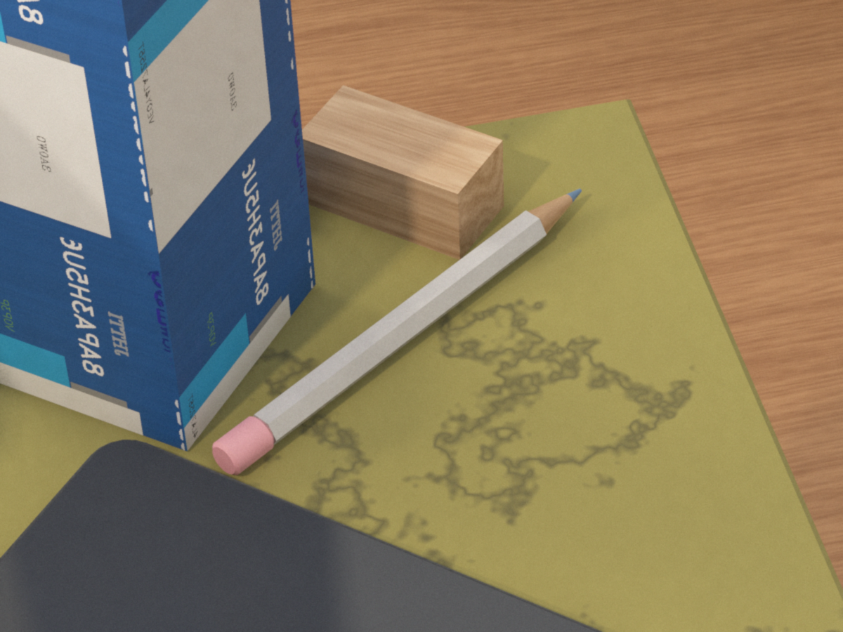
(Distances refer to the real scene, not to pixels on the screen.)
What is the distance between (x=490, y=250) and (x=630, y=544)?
109 mm

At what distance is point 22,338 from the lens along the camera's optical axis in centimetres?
70.9

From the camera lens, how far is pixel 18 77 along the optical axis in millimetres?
637

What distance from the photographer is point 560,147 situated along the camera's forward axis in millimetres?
794

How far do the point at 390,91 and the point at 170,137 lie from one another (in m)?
1.13

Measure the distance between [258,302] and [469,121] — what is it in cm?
102.7

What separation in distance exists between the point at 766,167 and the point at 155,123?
1.10m

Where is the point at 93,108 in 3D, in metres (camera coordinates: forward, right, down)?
(0.631, -0.079, -0.050)

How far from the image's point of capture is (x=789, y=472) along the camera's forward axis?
0.70 metres

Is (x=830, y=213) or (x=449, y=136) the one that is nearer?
(x=449, y=136)

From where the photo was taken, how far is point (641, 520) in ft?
2.25

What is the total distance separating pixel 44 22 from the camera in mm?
619

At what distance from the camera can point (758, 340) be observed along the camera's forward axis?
1.58m

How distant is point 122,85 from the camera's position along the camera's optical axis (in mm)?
620

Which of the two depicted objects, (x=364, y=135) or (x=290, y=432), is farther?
(x=364, y=135)

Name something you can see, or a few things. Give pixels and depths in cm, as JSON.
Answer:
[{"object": "pencil", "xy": [385, 338], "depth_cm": 72.4}]

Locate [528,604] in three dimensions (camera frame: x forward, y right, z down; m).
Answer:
(0.656, 0.027, 0.073)

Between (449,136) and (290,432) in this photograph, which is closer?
(290,432)
